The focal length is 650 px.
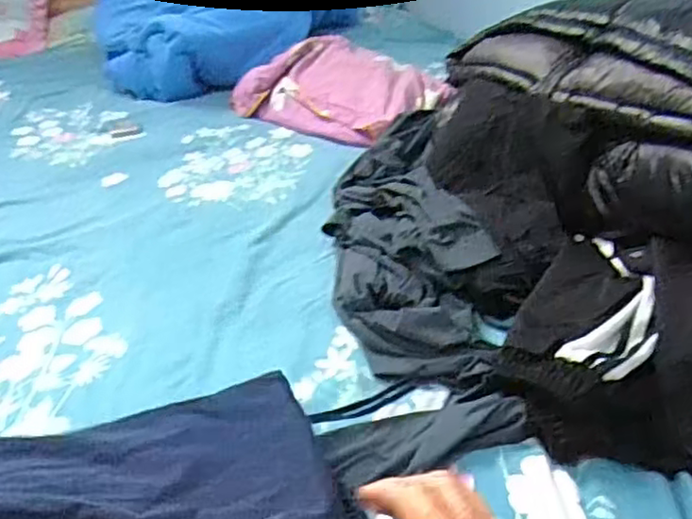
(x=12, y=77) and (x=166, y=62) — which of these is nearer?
(x=166, y=62)

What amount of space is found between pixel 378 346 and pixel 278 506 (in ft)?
0.733

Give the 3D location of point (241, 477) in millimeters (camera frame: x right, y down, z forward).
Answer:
(-73, 152, 448)

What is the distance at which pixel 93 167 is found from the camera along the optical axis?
3.561 feet

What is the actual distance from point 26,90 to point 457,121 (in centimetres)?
108.2

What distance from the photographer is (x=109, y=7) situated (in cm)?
140.1

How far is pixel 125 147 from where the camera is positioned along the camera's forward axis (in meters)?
1.149

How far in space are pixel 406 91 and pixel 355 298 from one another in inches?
21.54

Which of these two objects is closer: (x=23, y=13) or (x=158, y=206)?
(x=158, y=206)

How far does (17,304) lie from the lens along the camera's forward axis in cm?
74.7

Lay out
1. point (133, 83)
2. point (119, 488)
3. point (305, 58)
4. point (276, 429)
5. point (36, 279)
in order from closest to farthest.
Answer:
point (119, 488) < point (276, 429) < point (36, 279) < point (305, 58) < point (133, 83)

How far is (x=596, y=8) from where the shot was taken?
714mm

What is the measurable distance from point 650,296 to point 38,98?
1.306m

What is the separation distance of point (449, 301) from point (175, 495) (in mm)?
337

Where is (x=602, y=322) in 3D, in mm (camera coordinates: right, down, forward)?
(211, 52, 543)

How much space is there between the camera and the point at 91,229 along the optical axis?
0.891 m

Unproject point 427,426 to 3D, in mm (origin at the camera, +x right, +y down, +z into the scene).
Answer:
(66, 136, 529)

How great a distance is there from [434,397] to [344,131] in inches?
24.33

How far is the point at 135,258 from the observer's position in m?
0.811

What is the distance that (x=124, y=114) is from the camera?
1311 millimetres

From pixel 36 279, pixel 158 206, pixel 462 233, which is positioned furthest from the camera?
pixel 158 206

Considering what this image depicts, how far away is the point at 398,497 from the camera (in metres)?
0.346

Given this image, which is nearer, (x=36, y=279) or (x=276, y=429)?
(x=276, y=429)
